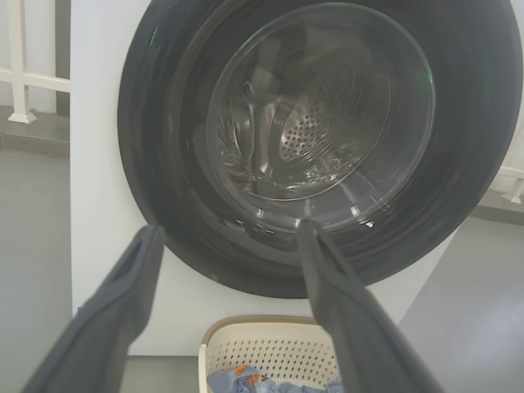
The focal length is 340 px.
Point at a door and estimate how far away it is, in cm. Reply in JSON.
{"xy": [158, 136], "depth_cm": 37.6}
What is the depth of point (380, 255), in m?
0.484
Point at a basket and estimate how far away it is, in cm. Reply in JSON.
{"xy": [275, 347], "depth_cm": 58.5}
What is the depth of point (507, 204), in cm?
145.5
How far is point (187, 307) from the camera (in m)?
0.532
